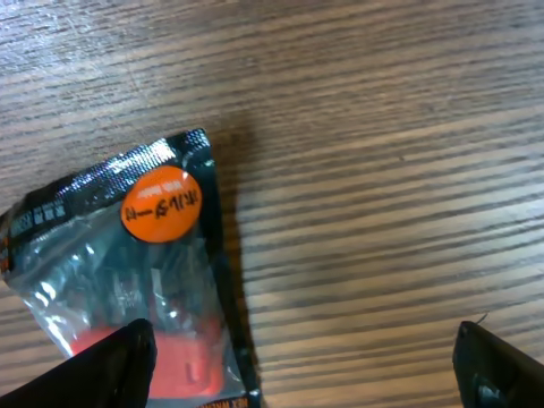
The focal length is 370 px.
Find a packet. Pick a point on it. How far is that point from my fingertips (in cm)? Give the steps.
Where the fingertips would meet: at (304, 337), depth: about 9.5 cm
Packet: at (112, 258), depth: about 9.8 cm
Ahead = object depth - fingertip depth = 9.8 - 9.5 = 0.3 cm
Right of the fingertips: about -5.1 cm
Down from the fingertips: about -2.0 cm
Straight-line distance = sqrt(ahead^2 + right^2 + down^2) = sqrt(0.3^2 + (-5.1)^2 + (-2.0)^2) = 5.5 cm
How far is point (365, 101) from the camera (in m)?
0.10
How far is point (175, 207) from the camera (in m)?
0.09
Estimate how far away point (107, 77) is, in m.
0.10
